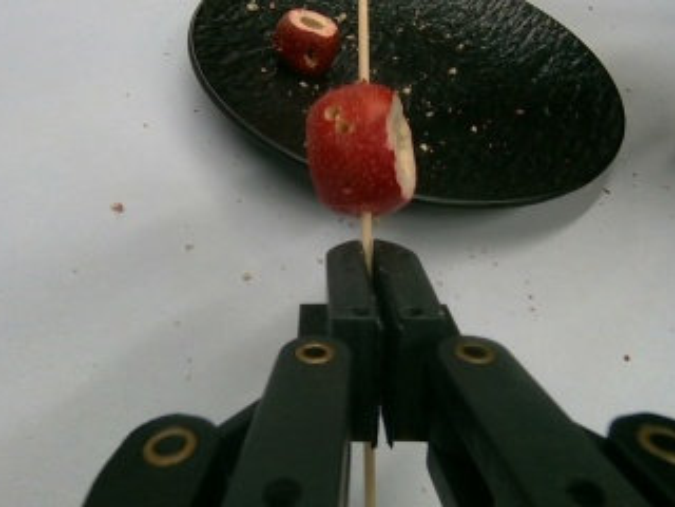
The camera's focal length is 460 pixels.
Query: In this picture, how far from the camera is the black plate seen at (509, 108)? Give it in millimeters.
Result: About 226 millimeters.
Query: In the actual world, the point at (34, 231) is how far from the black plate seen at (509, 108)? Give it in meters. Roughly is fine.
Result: About 0.21 meters.
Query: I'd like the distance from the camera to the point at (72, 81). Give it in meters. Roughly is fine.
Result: About 0.20 meters.
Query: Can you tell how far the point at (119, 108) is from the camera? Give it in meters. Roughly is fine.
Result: About 0.20 meters.
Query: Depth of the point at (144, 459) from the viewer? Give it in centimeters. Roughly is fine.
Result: About 5 centimeters.
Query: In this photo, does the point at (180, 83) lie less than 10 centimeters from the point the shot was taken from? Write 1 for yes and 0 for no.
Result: 0
